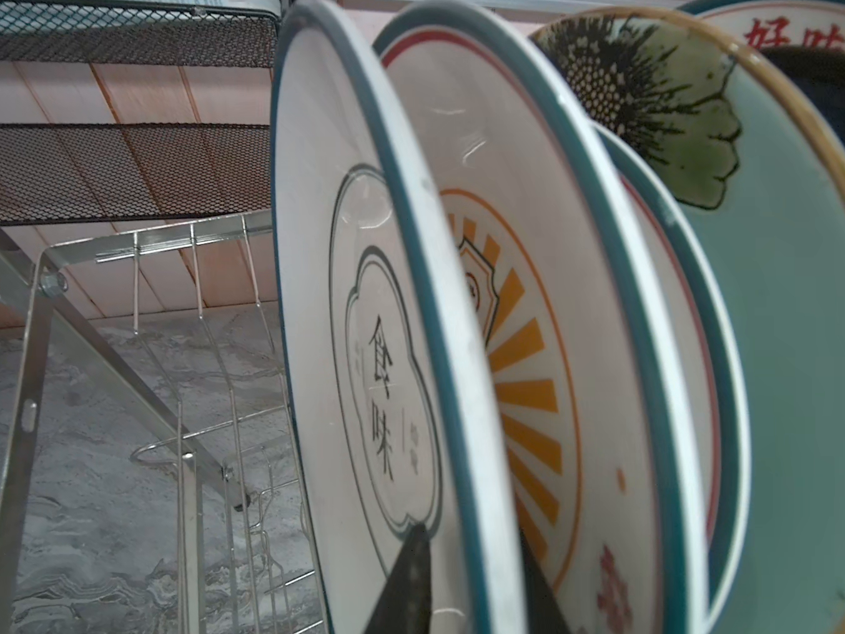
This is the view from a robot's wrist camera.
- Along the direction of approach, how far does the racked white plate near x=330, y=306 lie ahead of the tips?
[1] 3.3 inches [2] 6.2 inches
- [1]
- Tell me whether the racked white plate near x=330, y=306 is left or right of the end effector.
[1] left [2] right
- [1]
